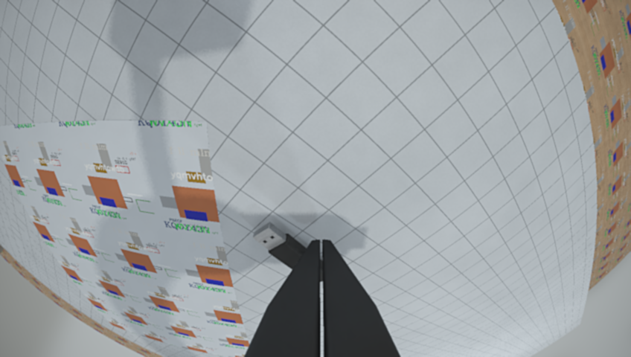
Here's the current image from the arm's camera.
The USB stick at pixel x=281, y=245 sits 12.8 centimeters from the camera.
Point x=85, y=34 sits 7.3 centimeters from the camera.
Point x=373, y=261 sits 14.8 centimeters from the camera.
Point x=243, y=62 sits 8.7 centimeters from the camera.
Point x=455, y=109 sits 9.6 centimeters from the camera.
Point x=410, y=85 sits 9.2 centimeters from the camera.
